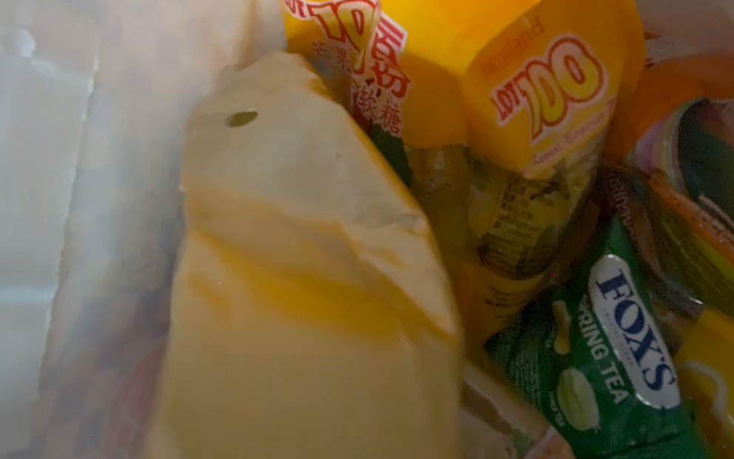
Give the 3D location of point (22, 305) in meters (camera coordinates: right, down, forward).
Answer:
(-0.096, 0.019, 0.138)

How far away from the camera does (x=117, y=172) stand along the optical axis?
6.09 inches

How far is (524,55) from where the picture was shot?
0.413 feet

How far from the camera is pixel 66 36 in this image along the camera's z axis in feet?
0.42

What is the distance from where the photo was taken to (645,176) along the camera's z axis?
163 millimetres

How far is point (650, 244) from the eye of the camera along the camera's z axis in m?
0.17

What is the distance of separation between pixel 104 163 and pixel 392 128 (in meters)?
0.09

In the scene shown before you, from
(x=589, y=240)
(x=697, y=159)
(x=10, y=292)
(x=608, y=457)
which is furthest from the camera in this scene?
(x=589, y=240)

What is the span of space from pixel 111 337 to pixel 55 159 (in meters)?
0.06

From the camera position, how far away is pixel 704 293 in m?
0.17

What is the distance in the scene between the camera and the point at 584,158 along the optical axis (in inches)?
5.92

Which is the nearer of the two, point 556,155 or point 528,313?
point 556,155

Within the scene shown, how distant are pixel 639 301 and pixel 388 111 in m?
0.10

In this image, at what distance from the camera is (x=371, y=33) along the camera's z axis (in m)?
0.14

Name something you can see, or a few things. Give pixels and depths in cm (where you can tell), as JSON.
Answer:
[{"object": "gold-red packet", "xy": [295, 353]}, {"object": "yellow-orange packet", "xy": [463, 46], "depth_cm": 12.1}, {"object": "green packet", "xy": [623, 376], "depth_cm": 16.5}]

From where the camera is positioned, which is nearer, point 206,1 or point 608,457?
point 608,457

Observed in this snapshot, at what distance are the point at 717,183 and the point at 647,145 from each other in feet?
0.07

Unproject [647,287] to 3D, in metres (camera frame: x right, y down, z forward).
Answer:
(0.097, 0.017, 0.181)
